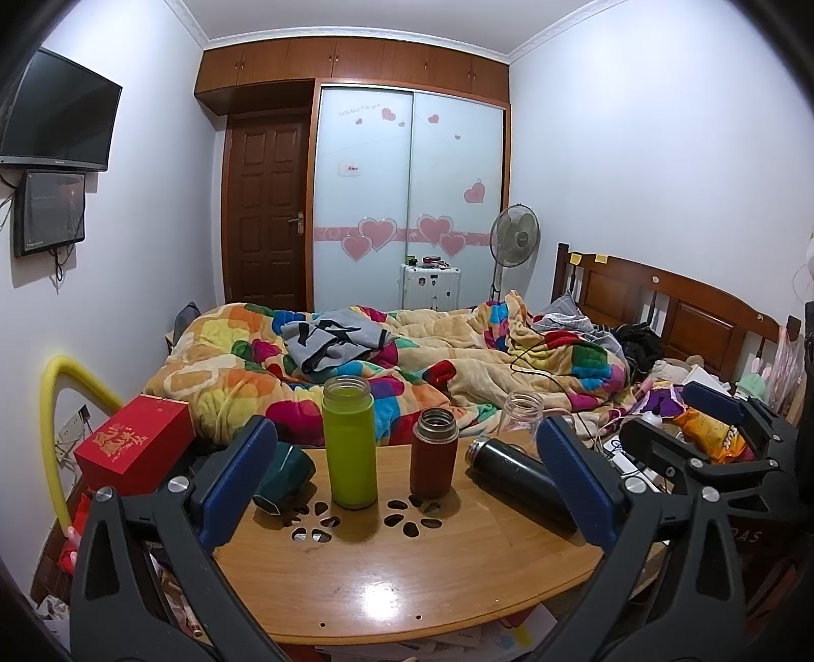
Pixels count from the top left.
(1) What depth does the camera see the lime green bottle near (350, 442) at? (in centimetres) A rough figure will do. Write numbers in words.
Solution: Thirty-four centimetres
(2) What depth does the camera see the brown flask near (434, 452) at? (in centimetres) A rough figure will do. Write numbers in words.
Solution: Thirty-seven centimetres
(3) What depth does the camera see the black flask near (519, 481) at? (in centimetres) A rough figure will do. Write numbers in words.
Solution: Thirty-eight centimetres
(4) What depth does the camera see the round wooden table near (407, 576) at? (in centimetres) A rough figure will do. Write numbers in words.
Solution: Twenty-seven centimetres
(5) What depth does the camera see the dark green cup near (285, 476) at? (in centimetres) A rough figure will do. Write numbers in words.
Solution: Thirty-five centimetres
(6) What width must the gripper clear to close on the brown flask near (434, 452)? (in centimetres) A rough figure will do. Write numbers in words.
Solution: Six centimetres
